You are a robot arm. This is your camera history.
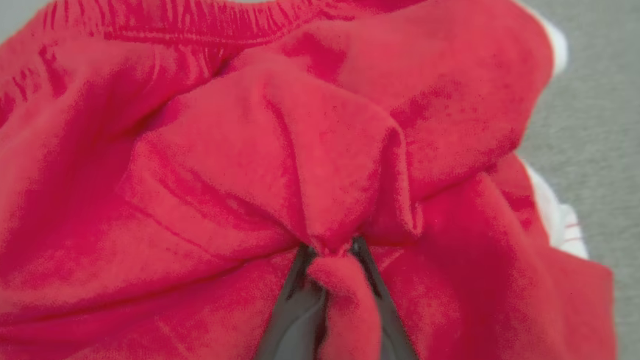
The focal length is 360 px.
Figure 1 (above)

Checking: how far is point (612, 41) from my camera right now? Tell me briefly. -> 0.182 metres from the camera.
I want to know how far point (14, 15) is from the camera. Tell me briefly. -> Looks like 0.502 metres.
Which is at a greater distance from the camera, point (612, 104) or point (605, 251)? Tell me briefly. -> Point (612, 104) is deeper.
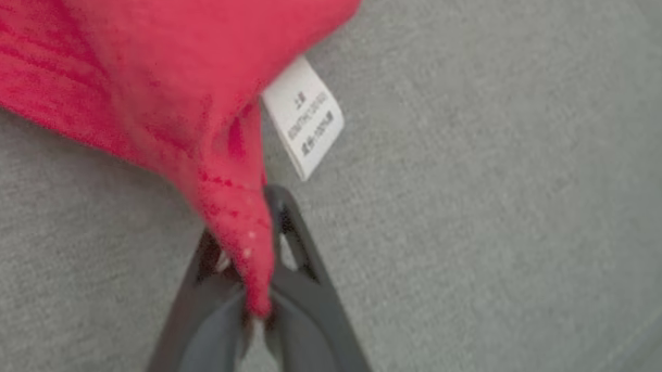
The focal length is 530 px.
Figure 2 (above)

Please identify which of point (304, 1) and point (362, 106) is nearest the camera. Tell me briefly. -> That's point (304, 1).
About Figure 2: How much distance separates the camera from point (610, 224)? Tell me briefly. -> Estimated at 0.212 metres.
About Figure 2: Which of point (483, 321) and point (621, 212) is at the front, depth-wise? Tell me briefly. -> Point (483, 321), I think.
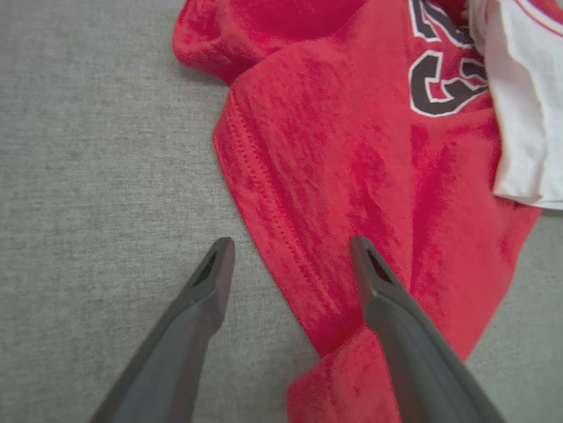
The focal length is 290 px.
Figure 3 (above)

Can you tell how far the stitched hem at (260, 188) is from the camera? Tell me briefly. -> About 0.125 metres from the camera.
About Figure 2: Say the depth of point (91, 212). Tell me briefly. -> Maybe 0.133 metres.
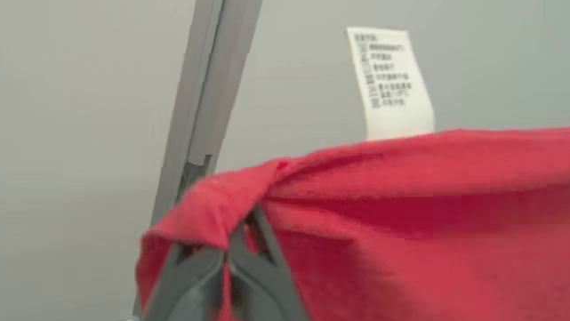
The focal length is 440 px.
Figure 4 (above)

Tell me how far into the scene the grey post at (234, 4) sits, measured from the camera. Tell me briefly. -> It's roughly 0.441 metres from the lens.
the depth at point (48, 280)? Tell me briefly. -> Its depth is about 0.470 metres.
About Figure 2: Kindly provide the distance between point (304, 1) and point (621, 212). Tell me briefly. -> About 0.155 metres.
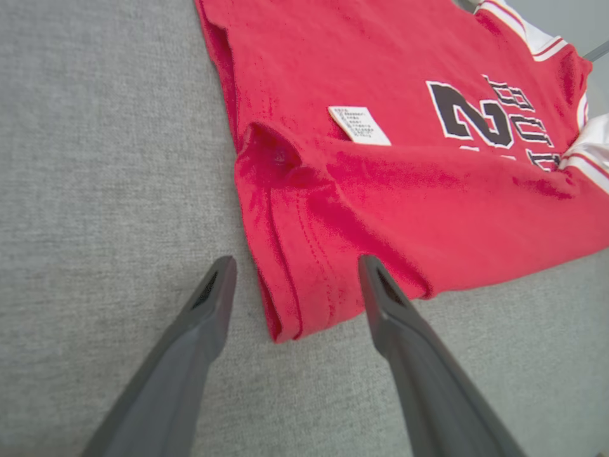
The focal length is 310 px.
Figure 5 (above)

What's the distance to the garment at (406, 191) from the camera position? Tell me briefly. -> It's 0.168 metres away.
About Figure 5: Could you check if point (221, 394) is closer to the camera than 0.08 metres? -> nope
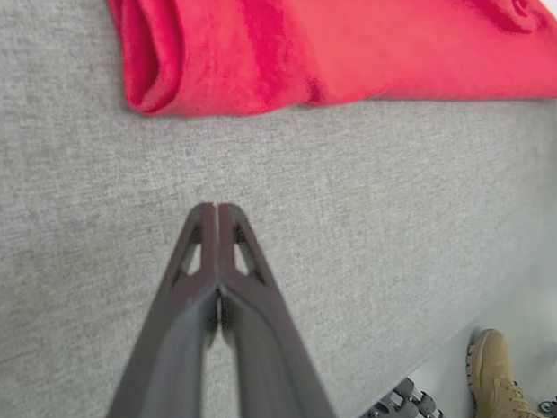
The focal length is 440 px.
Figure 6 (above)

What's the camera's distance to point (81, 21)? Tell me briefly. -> That's 0.110 metres.
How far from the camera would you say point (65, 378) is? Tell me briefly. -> About 0.110 metres.
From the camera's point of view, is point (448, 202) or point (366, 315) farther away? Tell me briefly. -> Point (448, 202).
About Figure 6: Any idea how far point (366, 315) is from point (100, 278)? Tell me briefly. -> Somewhere around 0.124 metres.
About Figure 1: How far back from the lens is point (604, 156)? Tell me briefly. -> Somewhere near 0.141 metres.
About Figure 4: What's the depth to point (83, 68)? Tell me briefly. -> Maybe 0.375 metres.
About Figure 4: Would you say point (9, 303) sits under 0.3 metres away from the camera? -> nope
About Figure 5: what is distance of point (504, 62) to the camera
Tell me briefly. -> Maybe 0.281 metres.
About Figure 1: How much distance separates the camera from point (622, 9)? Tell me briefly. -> The camera is 0.200 metres from point (622, 9).
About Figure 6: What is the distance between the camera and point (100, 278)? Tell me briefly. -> Point (100, 278) sits about 0.116 metres away.
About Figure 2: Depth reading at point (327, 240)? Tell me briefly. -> That's 0.157 metres.
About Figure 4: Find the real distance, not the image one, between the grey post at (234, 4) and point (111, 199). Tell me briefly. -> I get 0.249 metres.
